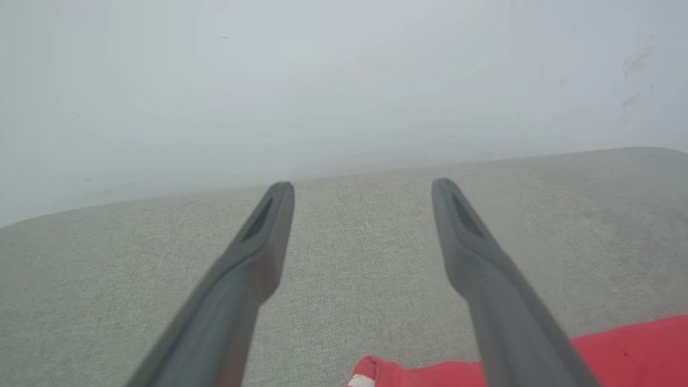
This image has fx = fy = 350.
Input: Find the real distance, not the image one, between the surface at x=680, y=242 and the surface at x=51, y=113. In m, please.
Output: 0.886 m
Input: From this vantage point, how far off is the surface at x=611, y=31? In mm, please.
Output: 625 mm
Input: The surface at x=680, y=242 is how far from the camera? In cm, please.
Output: 35.1 cm
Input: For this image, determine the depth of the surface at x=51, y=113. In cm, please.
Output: 57.8 cm
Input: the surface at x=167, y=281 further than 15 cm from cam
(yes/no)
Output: Yes
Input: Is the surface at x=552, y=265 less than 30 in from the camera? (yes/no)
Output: Yes
